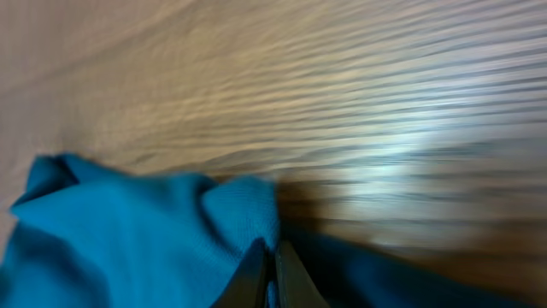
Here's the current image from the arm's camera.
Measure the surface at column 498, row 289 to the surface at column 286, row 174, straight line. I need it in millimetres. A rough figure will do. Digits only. 92
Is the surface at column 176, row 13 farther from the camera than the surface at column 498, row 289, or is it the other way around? surface at column 176, row 13
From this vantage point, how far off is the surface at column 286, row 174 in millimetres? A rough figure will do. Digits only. 141
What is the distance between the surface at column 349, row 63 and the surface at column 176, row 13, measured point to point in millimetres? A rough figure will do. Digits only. 134
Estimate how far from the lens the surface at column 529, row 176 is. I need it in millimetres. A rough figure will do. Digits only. 93
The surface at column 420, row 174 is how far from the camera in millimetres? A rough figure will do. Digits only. 110
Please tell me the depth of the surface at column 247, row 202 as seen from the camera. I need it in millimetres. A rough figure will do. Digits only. 133
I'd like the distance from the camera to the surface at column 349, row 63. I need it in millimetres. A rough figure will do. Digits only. 127
